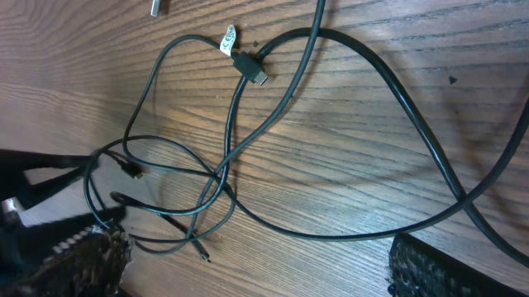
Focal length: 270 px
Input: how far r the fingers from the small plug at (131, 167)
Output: From the fingertips, the distance to the small plug at (131, 167) comes to 11in.
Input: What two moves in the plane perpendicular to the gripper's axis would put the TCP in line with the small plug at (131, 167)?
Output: To line the gripper up with the small plug at (131, 167) in its own frame, it should move 6in to the left and 3in down.
